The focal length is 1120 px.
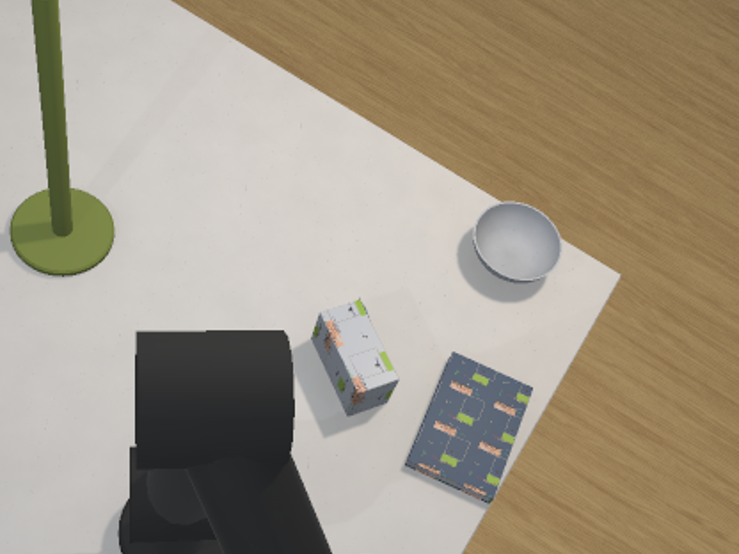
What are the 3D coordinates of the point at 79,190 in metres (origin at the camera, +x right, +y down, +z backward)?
(-0.405, -0.120, -1.569)

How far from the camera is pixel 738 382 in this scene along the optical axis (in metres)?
2.45

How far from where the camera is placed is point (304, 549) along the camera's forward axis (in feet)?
2.84

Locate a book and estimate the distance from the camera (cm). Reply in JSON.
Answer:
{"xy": [469, 427], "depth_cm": 150.1}

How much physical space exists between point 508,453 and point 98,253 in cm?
61.6

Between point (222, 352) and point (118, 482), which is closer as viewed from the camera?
point (222, 352)

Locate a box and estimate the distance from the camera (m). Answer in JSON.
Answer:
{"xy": [354, 357], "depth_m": 1.451}

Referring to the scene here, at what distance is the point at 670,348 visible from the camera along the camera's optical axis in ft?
8.08

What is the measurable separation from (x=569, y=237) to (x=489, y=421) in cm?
112.6

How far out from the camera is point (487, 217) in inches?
65.43

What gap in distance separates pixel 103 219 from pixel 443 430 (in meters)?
0.55

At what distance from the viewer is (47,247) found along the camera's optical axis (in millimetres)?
1515

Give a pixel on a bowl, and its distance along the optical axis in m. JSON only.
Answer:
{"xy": [517, 242], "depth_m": 1.684}

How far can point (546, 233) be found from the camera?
1.67m

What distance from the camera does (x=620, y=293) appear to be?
251.0 cm

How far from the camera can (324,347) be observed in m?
1.50

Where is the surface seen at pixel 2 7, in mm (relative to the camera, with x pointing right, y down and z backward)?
(-558, -409, -1718)

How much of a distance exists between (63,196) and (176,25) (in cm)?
44.2
